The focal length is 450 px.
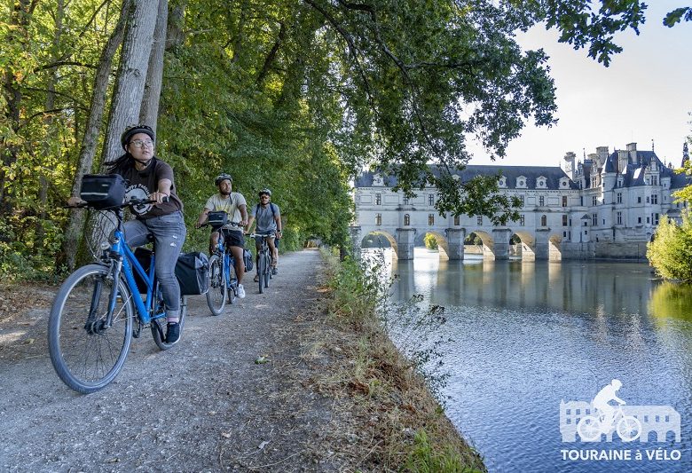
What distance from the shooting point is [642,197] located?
2744 inches

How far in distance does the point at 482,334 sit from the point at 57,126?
12483 mm

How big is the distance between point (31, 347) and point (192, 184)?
8099mm

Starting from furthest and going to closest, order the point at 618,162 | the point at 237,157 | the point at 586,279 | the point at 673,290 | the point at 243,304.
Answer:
1. the point at 618,162
2. the point at 586,279
3. the point at 673,290
4. the point at 237,157
5. the point at 243,304

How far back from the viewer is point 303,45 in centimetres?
1057

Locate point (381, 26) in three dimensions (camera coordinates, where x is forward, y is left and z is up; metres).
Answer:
(7.53, -0.60, 3.53)

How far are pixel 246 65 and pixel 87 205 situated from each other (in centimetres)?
1126

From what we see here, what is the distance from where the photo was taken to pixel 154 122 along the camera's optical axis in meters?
7.48

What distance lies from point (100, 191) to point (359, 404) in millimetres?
2238

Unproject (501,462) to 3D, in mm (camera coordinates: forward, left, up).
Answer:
(6516, -2261, -3286)

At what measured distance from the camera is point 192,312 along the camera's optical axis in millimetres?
6188

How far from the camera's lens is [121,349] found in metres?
3.29

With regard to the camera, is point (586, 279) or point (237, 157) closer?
point (237, 157)

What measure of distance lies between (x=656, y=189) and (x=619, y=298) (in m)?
57.8

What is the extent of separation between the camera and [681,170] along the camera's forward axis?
24031mm

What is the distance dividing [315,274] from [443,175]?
21.1ft

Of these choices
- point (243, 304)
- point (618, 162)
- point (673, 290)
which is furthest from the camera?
point (618, 162)

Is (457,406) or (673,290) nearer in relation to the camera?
(457,406)

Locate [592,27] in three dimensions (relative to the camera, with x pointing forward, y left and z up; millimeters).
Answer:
(4996, -2742, 2332)

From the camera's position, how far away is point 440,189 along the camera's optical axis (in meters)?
7.19

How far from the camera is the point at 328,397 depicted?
10.1 feet

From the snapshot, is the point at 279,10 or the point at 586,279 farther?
the point at 586,279

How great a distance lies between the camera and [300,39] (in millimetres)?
10406
